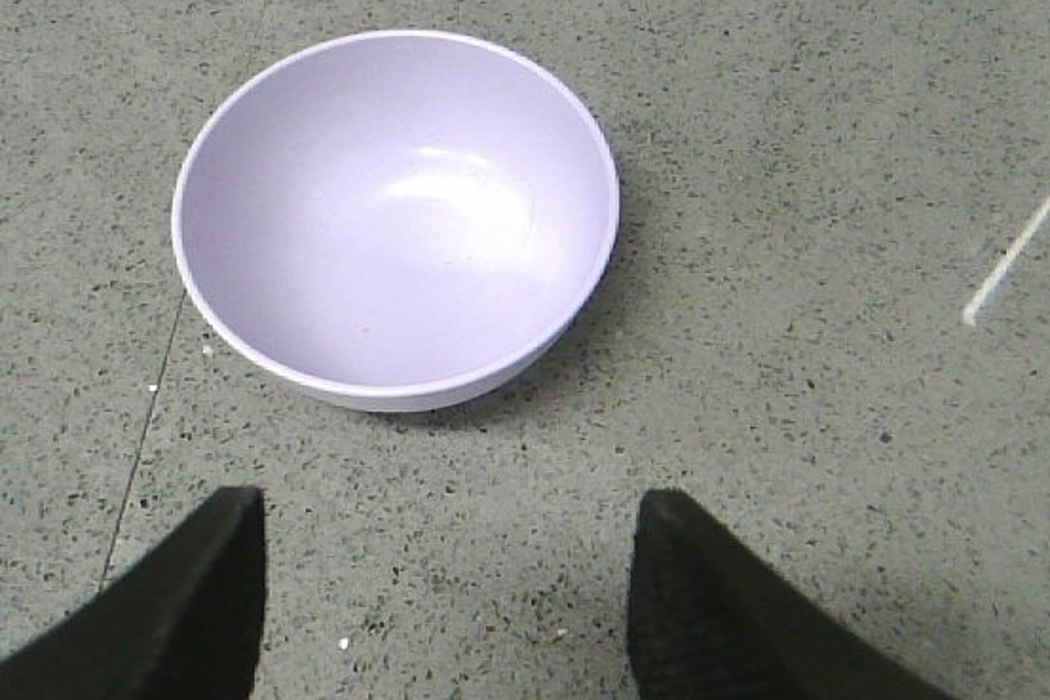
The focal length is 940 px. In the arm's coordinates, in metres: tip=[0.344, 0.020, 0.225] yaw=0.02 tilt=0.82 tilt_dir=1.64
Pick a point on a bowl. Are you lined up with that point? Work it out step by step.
Bowl: at (397, 211)
Where the gripper would land if it went straight down: (474, 682)
Error right in the picture ~ -0.027 m
Error up in the picture ~ 0.158 m
Picture right, in the arm's axes = (cos(yaw), sin(yaw)) = (cos(0.02), sin(0.02)) = (1.000, 0.020)
Picture up, in the arm's axes = (-sin(yaw), cos(yaw)) = (-0.020, 1.000)
Move = error right * picture right + error up * picture up = -0.027 * (1.000, 0.020) + 0.158 * (-0.020, 1.000) = (-0.030, 0.157) m
New position = tip + move = (0.344, 0.020) + (-0.030, 0.157) = (0.314, 0.177) m
Distance to move = sqrt((-0.030)**2 + 0.157**2) = 0.160 m
Lined up (within 0.02 m)? 0.160 >= 0.02, so no
